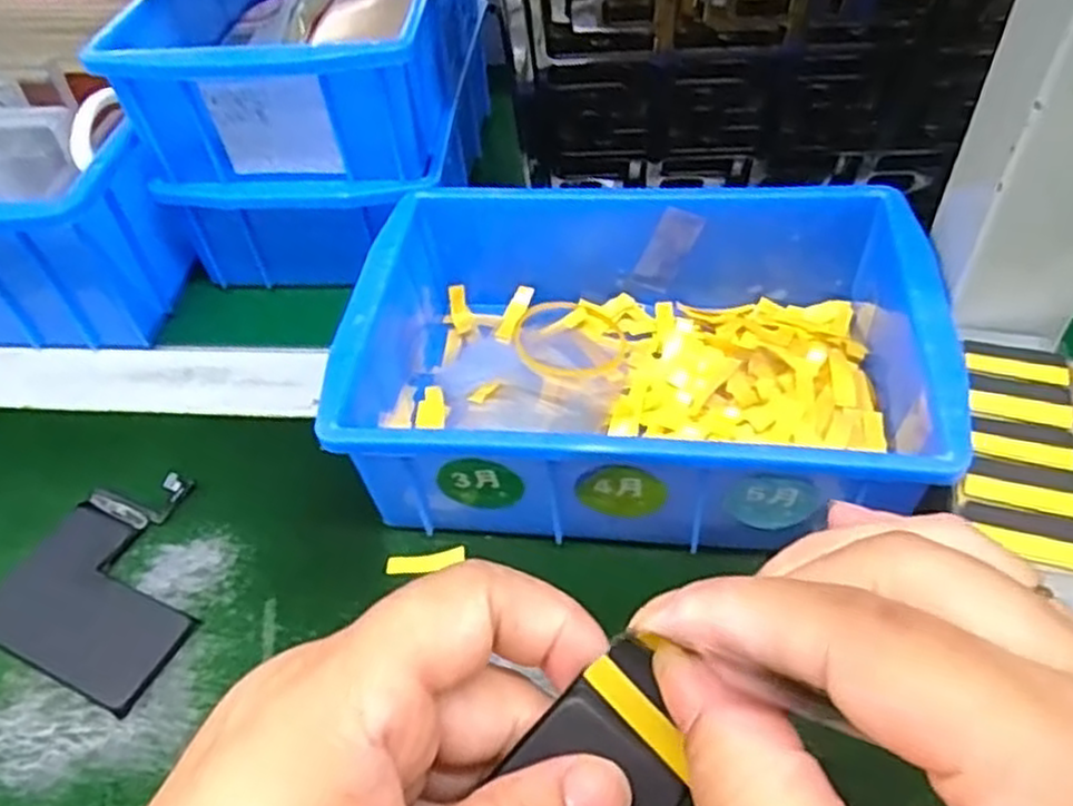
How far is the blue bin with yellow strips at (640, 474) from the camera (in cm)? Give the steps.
Endpoints: (325, 367), (967, 371)
Real size ≈ 24.1 cm
Apparent size = sqrt((967 - 325)^2 + (371 - 367)^2) = 642 px
Focal length ≈ 820 px
Distance from the camera = focal length * real size / apparent size = 820 * 24.1 / 642 = 30.8 cm
